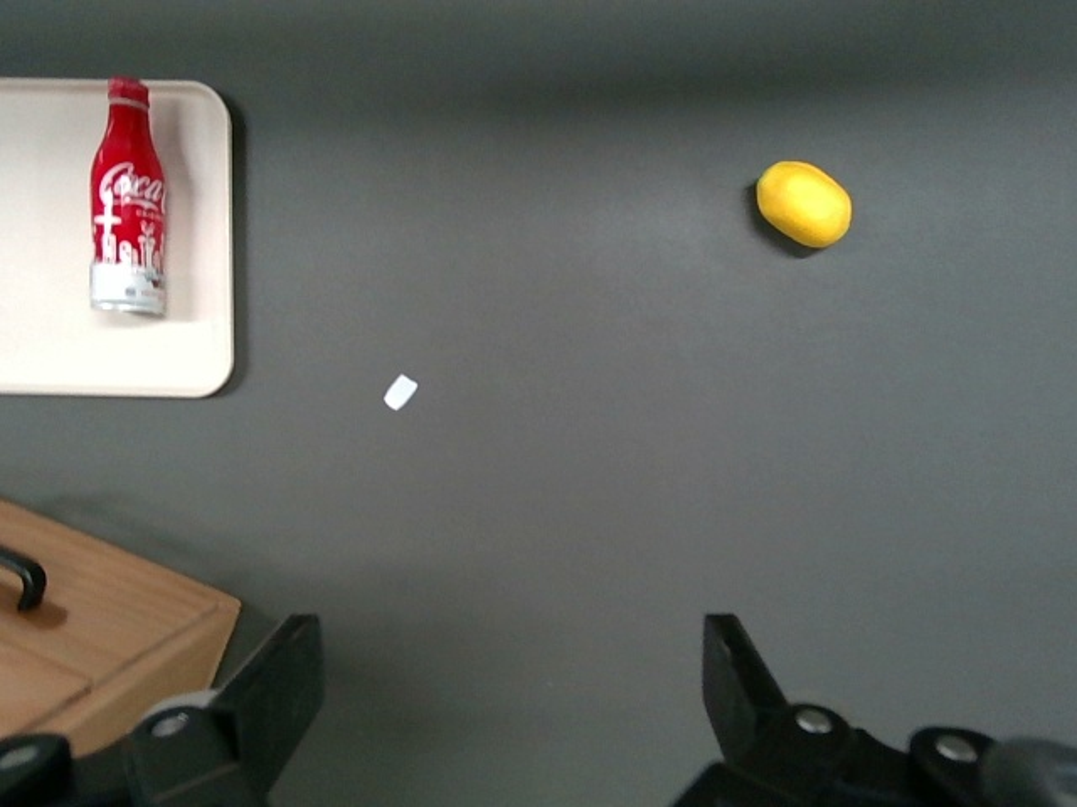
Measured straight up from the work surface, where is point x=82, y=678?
about 17.6 cm
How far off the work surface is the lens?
about 56.4 cm
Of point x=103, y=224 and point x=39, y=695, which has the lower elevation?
point x=103, y=224
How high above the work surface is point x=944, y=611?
about 0.0 cm
